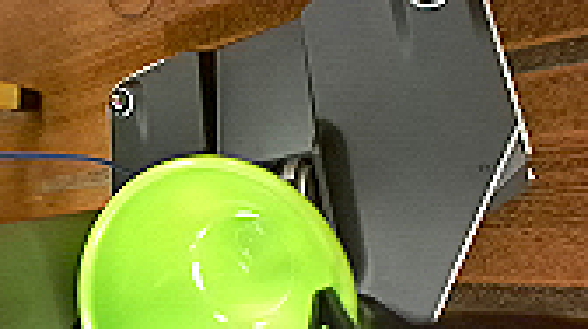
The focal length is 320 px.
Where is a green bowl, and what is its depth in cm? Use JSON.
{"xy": [211, 250], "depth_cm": 16.1}
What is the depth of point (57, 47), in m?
1.026
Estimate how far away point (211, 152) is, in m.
0.528
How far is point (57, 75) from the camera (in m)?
1.029
